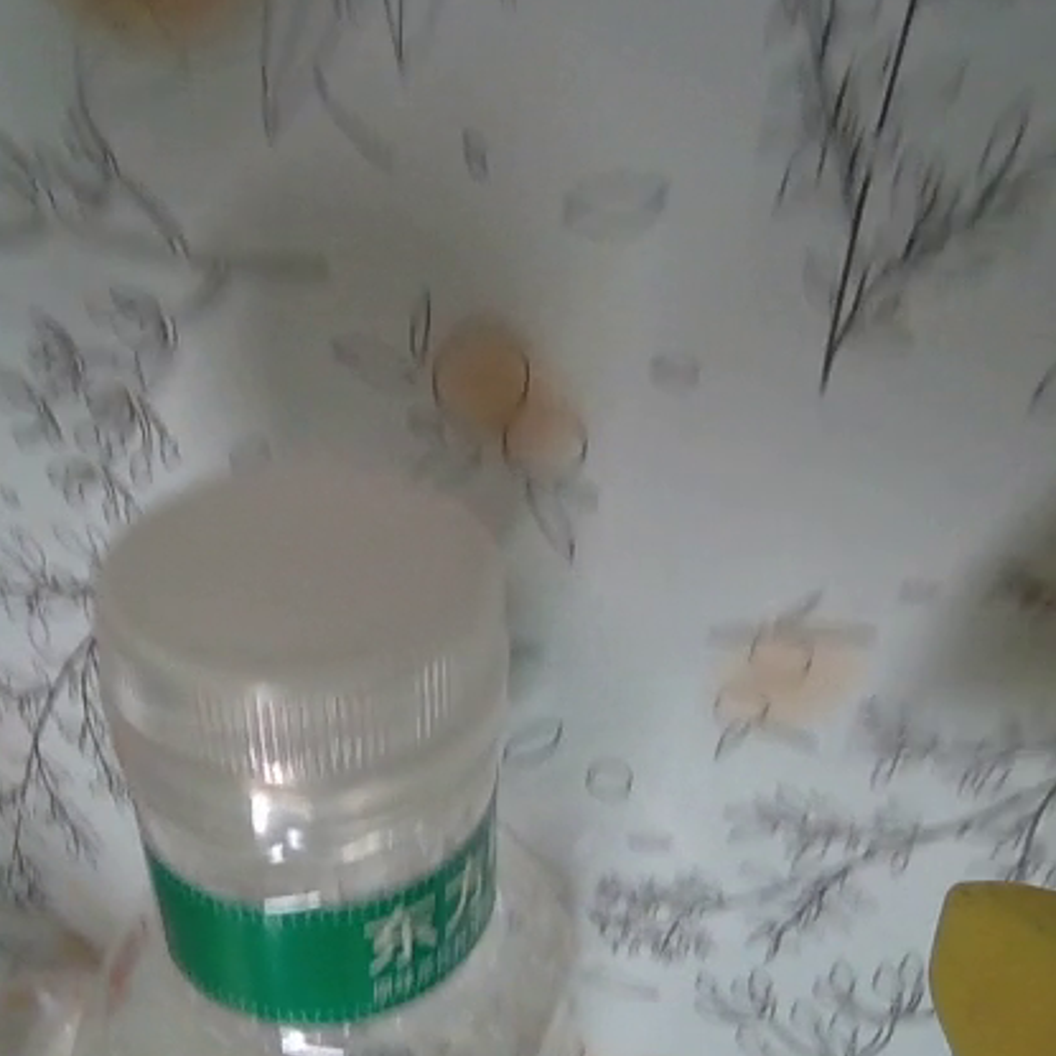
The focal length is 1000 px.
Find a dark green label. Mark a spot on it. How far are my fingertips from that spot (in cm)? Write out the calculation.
Where the fingertips would meet: pixel (455, 932), depth ~ 9.3 cm
Dark green label: pixel (352, 960), depth ~ 9.8 cm
Forward = object depth - fingertip depth = 9.8 - 9.3 = 0.5 cm
Right of the fingertips ~ -1.0 cm
Down from the fingertips ~ 0.4 cm
Total distance = sqrt(forward**2 + right**2 + down**2) = sqrt(0.5**2 + (-1.0)**2 + 0.4**2) = 1.2 cm
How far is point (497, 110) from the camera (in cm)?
9.5
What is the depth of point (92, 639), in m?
0.16
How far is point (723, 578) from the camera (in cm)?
11.0
